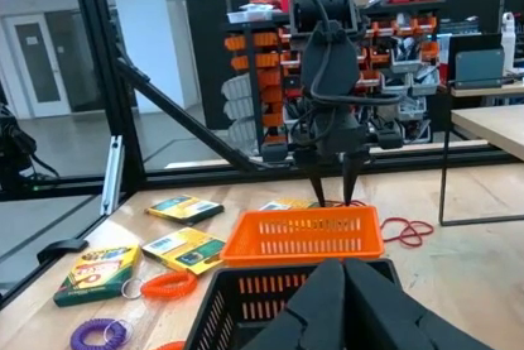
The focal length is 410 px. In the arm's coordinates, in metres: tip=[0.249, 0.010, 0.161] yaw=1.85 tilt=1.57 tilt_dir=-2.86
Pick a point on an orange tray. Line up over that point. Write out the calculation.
Orange tray: at (279, 238)
Spot straight below the gripper: below the image
Gap right in the image ≈ -0.046 m
Gap up in the image ≈ 0.335 m
Image right, in the arm's axes = (cos(yaw), sin(yaw)) = (cos(1.85), sin(1.85)) = (-0.276, 0.961)
Image up, in the arm's axes = (-sin(yaw), cos(yaw)) = (-0.961, -0.276)
Move = gap right × image right + gap up × image up = -0.046 × (-0.276, 0.961) + 0.335 × (-0.961, -0.276) = (-0.309, -0.137) m
Goal = tip + move = (0.249, 0.010) + (-0.309, -0.137) = (-0.060, -0.127) m
Distance to move = √((-0.309)² + (-0.137)²) = 0.338 m
Already lined up (within 0.02 m)? 0.338 ≥ 0.02, so no
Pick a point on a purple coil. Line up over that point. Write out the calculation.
Purple coil: at (116, 329)
Spot straight below the gripper: below the image
Gap right in the image ≈ -0.195 m
Gap up in the image ≈ 0.218 m
Image right, in the arm's axes = (cos(yaw), sin(yaw)) = (cos(1.85), sin(1.85)) = (-0.276, 0.961)
Image up, in the arm's axes = (-sin(yaw), cos(yaw)) = (-0.961, -0.276)
Move = gap right × image right + gap up × image up = -0.195 × (-0.276, 0.961) + 0.218 × (-0.961, -0.276) = (-0.156, -0.248) m
Goal = tip + move = (0.249, 0.010) + (-0.156, -0.248) = (0.093, -0.238) m
Distance to move = √((-0.156)² + (-0.248)²) = 0.293 m
Already lined up (within 0.02 m)? 0.293 ≥ 0.02, so no
